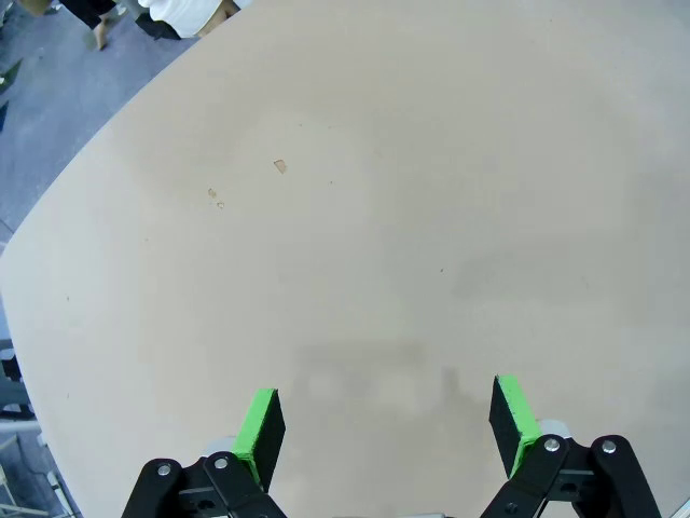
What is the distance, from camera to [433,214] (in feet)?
0.800

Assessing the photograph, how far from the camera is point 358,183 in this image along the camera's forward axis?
25.8 cm

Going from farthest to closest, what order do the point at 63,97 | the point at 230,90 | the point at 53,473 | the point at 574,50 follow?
the point at 63,97 → the point at 53,473 → the point at 230,90 → the point at 574,50

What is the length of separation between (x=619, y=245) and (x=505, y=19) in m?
0.199

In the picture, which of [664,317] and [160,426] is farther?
[160,426]

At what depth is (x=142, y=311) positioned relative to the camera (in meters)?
0.282

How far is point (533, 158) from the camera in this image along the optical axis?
0.235m

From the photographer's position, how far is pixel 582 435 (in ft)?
0.647

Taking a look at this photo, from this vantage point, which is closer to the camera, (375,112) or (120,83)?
(375,112)

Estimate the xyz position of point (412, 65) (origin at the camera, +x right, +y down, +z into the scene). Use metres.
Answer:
(0.052, -0.150, 0.266)

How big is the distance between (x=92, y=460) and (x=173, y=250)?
0.214 meters

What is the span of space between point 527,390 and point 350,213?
161 mm

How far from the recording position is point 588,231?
0.219 meters

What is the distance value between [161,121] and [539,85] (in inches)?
12.54

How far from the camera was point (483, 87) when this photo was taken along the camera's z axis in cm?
25.1

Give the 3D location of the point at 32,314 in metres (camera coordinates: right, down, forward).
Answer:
(-0.330, 0.054, 0.319)

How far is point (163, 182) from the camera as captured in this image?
0.298 m
